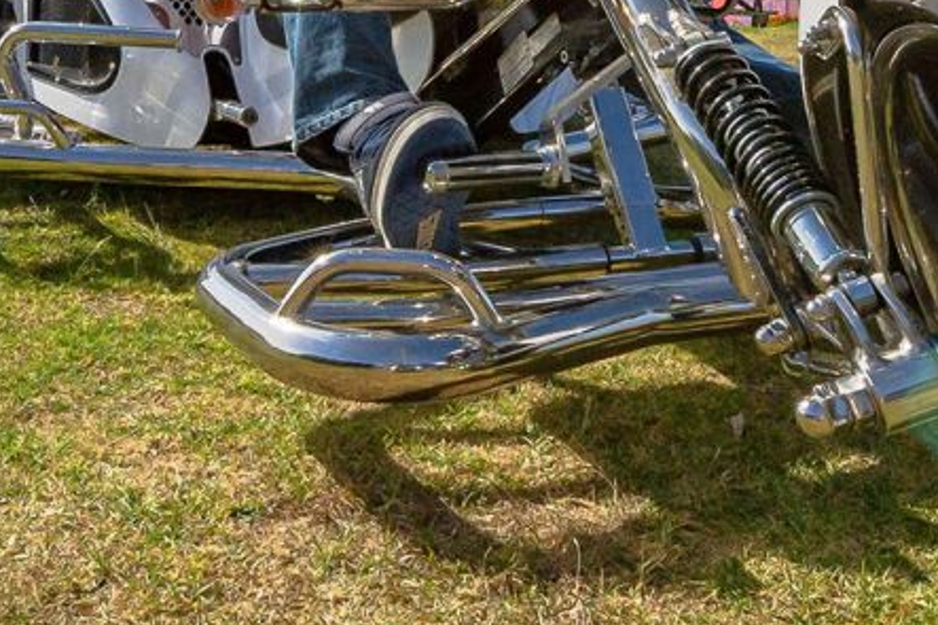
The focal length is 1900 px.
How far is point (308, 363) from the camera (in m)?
1.996
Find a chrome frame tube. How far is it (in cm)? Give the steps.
Location: (466, 346)
Endpoints: (233, 342), (759, 316)
Apparent size = sqrt((759 - 233)^2 + (342 - 316)^2) = 527 px
True size: about 55.4 cm
Distance = focal length * true size / apparent size = 1900 * 55.4 / 527 = 199.7 cm
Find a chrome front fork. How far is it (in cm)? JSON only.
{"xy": [729, 140], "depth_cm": 190.5}
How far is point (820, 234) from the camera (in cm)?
180.4
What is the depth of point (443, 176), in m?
2.325
